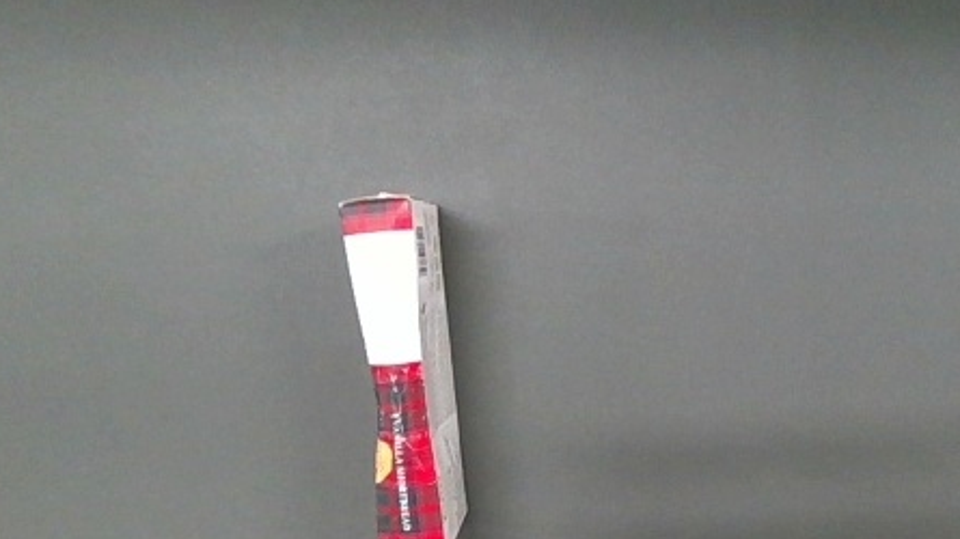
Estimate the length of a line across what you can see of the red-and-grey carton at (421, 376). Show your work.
Real span ~ 4.9 cm
Opposite edges: (373, 382), (455, 373)
Span in the image = sqrt((455 - 373)**2 + (382 - 373)**2) = 82 px
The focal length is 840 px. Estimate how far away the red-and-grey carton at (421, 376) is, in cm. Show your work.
Distance from the camera = focal length * real span / span in the image = 840 * 4.9 / 82 = 50.2 cm
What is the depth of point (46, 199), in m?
0.512
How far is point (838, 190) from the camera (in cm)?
51.2
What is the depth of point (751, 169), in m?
0.509
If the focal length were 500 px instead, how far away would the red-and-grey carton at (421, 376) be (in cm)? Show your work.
Distance from the camera = focal length * real span / span in the image = 500 * 4.9 / 82 = 29.9 cm
